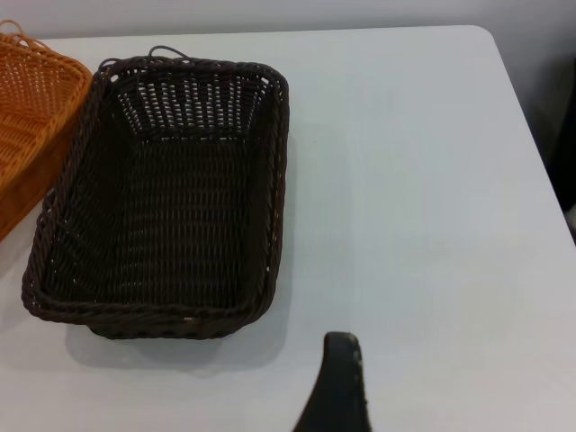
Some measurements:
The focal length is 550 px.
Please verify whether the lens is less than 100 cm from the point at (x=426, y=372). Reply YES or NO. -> YES.
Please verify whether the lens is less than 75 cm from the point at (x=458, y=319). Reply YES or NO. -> YES.
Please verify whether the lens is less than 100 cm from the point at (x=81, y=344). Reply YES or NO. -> YES.
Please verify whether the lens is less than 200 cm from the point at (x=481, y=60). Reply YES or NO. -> YES.
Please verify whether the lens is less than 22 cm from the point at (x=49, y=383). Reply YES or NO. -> NO.
